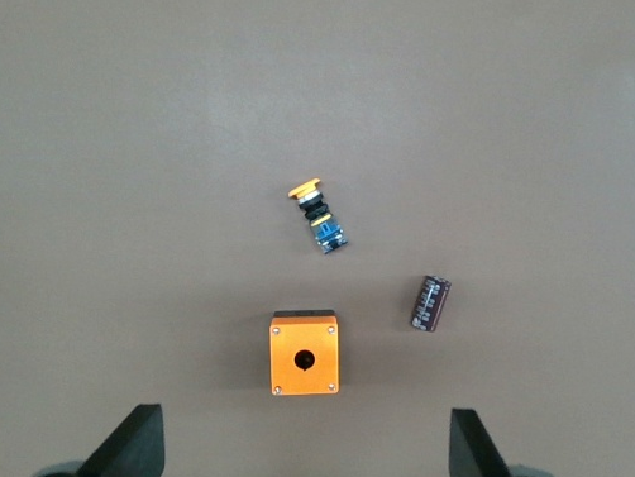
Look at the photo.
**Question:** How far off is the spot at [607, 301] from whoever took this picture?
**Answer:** 0.583 m

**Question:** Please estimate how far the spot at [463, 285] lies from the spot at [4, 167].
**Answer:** 0.539 m

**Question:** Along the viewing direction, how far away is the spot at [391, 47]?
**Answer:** 0.547 m

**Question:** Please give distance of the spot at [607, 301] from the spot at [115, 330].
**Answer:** 0.593 m

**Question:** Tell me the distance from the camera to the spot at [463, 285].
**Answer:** 0.578 m

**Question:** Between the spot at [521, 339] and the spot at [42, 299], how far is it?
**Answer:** 0.568 m

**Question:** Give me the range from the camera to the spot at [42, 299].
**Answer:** 0.573 m

